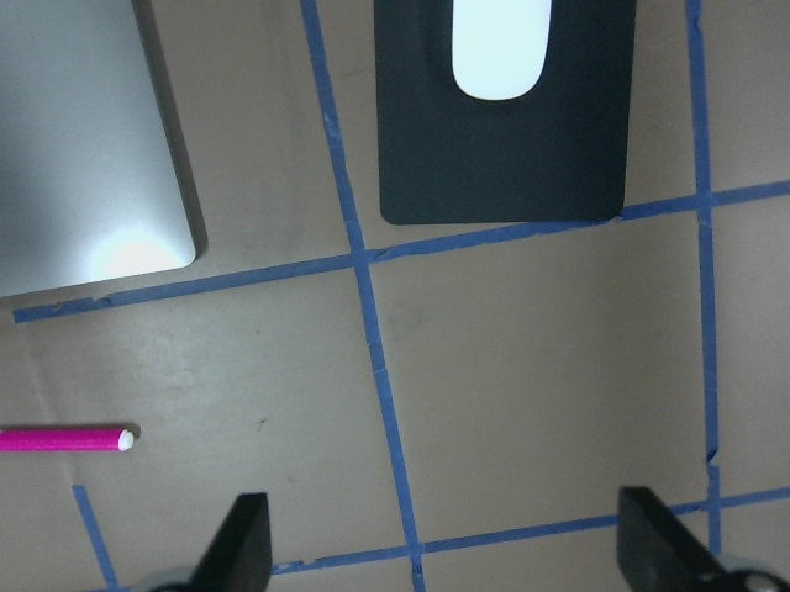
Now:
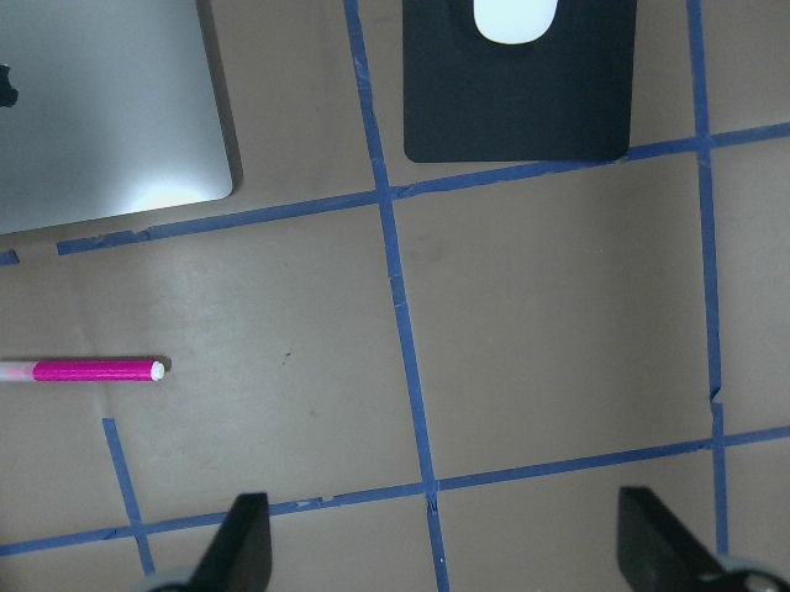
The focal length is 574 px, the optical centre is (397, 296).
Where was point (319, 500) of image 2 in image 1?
[299, 563]
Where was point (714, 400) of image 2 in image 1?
[710, 462]
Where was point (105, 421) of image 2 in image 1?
[75, 488]
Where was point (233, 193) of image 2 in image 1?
[197, 259]
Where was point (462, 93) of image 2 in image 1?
[442, 151]
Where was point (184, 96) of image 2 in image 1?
[140, 159]
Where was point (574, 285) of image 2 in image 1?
[563, 350]
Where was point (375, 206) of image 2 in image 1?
[351, 270]
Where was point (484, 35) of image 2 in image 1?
[465, 91]
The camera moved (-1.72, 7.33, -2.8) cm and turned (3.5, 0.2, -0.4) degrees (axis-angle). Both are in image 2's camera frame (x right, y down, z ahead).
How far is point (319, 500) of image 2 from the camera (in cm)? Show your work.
Same point in image 1: (299, 563)
Lens distortion: small
With the camera's turn undone = (299, 563) rotated by (-3.5, -0.2, 0.4) degrees = (292, 606)
Shift in y = 606 - 500 = 106 px
Pixels from centre = 606 - 296 = 310 px
Depth = (focal length * move down - pixels from centre * move ahead) / shift = (574 * 7.33 - 310 * (-2.8)) / 106 = (4207.42 - (-868)) / 106 = 5075.42 / 106 = 47.9 cm
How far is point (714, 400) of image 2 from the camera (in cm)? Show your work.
Same point in image 1: (710, 462)
Lens distortion: small
With the camera's turn undone = (710, 462) rotated by (-3.5, -0.2, 0.4) degrees = (712, 503)
Shift in y = 503 - 400 = 103 px
Pixels from centre = 503 - 296 = 207 px
Depth = (focal length * move down - pixels from centre * move ahead) / shift = (574 * 7.33 - 207 * (-2.8)) / 103 = (4207.42 - (-579.6)) / 103 = 4787.02 / 103 = 46.5 cm
